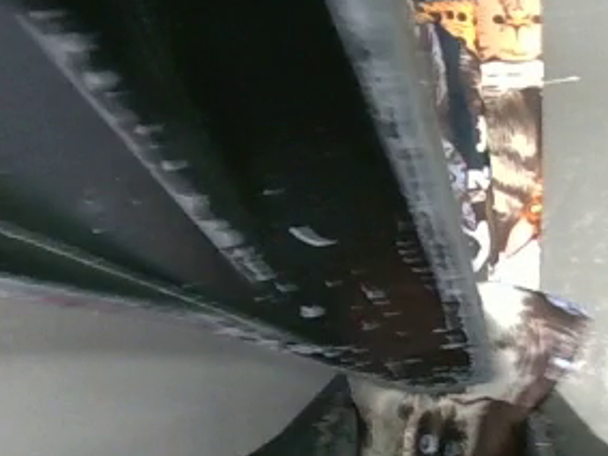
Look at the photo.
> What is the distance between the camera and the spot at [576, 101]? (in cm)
13.9 centimetres
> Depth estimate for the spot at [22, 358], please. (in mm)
160 millimetres
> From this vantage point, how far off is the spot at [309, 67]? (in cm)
7.6 centimetres
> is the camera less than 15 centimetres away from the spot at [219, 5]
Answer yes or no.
yes
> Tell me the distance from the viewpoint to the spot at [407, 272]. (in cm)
10.0 centimetres
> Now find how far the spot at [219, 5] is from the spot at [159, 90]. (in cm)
1.0 centimetres
